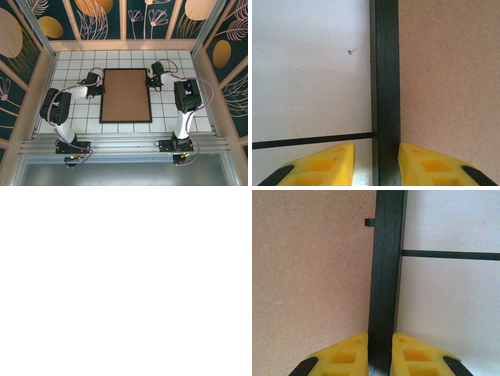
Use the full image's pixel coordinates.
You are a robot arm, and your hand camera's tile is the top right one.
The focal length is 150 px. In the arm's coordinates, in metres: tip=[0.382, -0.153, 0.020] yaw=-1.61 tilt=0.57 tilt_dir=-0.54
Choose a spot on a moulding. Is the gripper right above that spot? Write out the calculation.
Moulding: at (385, 77)
Spot straight below the gripper: (377, 149)
Error right in the picture ≈ 0.004 m
Error up in the picture ≈ 0.044 m
Picture right, in the arm's axes = (cos(yaw), sin(yaw)) = (cos(-1.61), sin(-1.61)) = (-0.039, -0.999)
Picture up, in the arm's axes = (-sin(yaw), cos(yaw)) = (0.999, -0.039)
Move = error right * picture right + error up * picture up = 0.004 * (-0.039, -0.999) + 0.044 * (0.999, -0.039) = (0.044, -0.006) m
Goal = tip + move = (0.382, -0.153) + (0.044, -0.006) = (0.426, -0.159) m
Length of the move = sqrt(0.044^2 + (-0.006)^2) = 0.044 m
Lined up (within 0.02 m)? 0.044 >= 0.02, so no
